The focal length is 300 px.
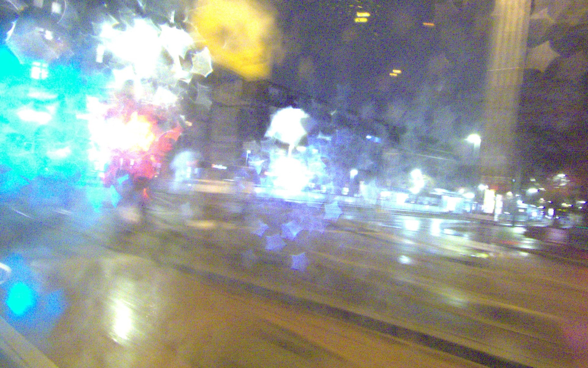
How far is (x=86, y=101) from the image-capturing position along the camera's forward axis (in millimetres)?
33891

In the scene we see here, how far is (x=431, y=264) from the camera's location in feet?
21.3

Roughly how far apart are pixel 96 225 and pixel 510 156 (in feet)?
172

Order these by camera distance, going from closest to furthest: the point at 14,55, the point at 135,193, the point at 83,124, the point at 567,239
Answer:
the point at 135,193, the point at 14,55, the point at 567,239, the point at 83,124

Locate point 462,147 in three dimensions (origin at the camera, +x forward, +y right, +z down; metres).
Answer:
(21.53, 11.94, -3.10)

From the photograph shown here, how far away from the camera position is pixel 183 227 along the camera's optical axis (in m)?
7.77

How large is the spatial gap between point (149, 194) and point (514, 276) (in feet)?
26.8

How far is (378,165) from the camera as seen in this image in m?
69.9

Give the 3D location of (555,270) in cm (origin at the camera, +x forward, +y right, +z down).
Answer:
(910, 786, 226)

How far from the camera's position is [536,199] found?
84.9ft

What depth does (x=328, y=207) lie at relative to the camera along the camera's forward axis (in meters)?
26.6

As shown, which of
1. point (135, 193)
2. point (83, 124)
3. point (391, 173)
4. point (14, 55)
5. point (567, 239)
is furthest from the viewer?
point (83, 124)

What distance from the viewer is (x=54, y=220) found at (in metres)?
7.12

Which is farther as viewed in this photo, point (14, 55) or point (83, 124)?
point (83, 124)

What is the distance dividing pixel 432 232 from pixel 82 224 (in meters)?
16.0

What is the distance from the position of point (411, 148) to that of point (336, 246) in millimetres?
73813

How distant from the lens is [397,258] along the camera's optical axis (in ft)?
21.3

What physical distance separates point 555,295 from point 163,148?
42156mm

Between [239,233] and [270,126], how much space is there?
37.8m

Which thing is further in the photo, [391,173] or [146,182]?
[391,173]

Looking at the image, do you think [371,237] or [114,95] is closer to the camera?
[114,95]

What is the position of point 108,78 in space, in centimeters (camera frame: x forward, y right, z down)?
(690, -425, -250)

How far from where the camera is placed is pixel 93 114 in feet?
113
